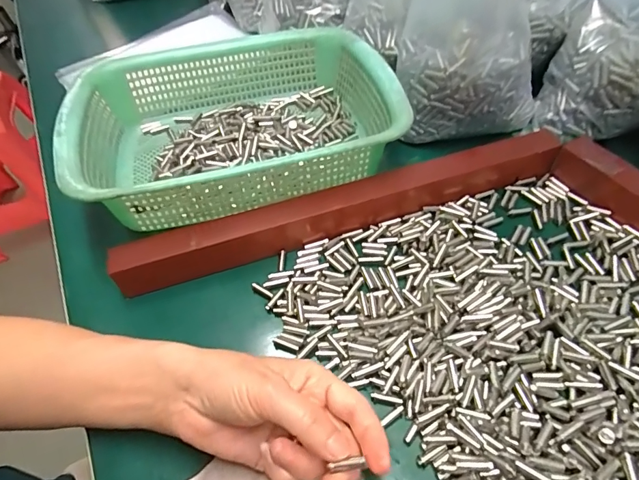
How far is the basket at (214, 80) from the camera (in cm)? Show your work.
Edges: (53, 161), (407, 96)
Actual size ≈ 36.0 cm
Size in the image = √((407 - 53)² + (161 - 96)²) = 360 px
Focal length ≈ 410 px
Depth = focal length · actual size / size in the image = 410 · 36.0 / 360 = 41.0 cm
